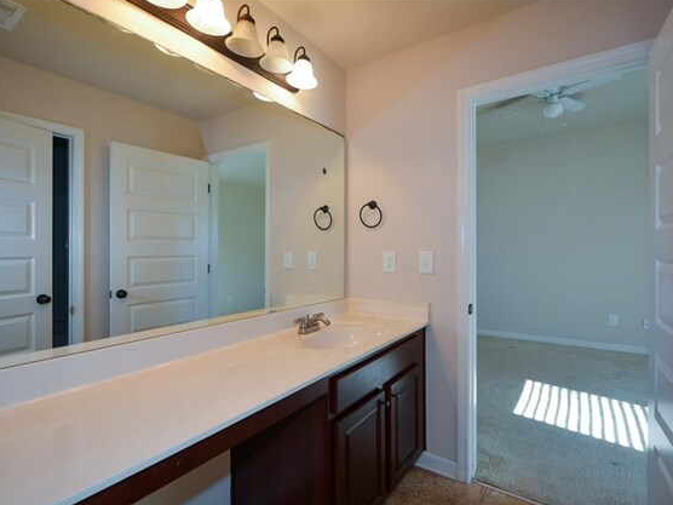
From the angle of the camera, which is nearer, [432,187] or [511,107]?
[432,187]

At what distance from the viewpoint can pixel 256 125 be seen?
1.72 metres

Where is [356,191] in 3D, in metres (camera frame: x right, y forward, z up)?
(0.13, 2.20, 0.40)

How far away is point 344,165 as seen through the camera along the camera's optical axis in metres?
2.23

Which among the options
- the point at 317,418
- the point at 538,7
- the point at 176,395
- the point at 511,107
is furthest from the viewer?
the point at 511,107

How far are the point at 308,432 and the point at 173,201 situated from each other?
3.43ft

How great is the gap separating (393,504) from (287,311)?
1.08 meters

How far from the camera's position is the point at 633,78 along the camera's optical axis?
2756mm

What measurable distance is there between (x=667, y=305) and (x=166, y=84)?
78.7 inches

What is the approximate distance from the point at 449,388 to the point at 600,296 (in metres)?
3.34

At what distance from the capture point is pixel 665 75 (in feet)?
3.76

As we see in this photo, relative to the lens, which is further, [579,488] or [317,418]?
[579,488]

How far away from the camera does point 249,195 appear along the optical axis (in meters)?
1.74

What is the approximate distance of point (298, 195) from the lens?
2.05m

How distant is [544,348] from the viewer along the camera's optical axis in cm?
411

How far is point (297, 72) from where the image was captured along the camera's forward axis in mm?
1705

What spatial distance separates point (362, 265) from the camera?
7.12ft

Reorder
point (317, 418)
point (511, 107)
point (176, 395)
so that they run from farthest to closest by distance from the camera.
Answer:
point (511, 107) → point (317, 418) → point (176, 395)

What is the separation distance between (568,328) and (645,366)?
865mm

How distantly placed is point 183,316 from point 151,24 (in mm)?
1086

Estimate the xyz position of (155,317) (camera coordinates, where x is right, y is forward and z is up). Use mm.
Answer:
(-695, 1312, -252)

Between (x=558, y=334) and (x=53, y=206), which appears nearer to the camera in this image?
(x=53, y=206)

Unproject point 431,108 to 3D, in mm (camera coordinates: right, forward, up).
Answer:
(546, 1907, 824)
